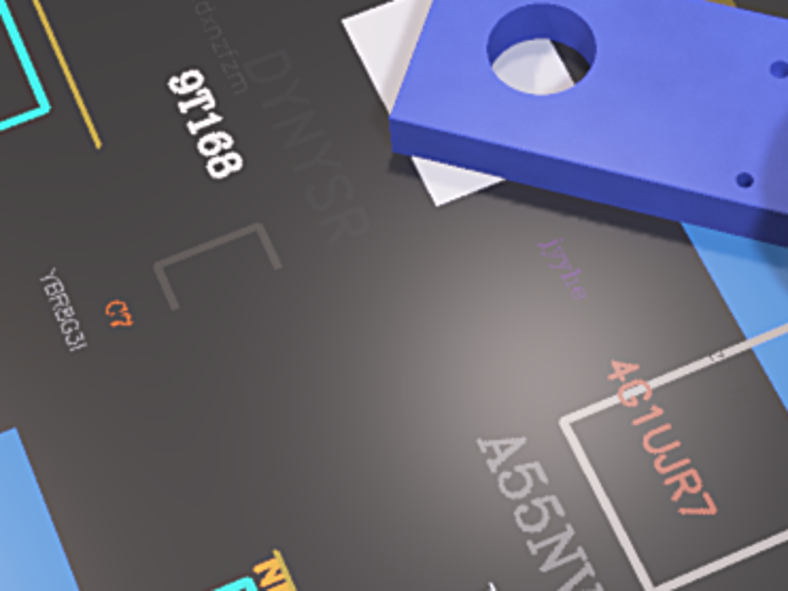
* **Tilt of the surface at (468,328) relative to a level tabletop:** 0°
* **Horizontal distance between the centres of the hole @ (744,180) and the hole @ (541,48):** 90 mm
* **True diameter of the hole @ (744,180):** 6 mm
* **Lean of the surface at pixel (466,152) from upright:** 0°
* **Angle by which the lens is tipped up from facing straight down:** 28°
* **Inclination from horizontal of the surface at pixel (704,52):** 0°
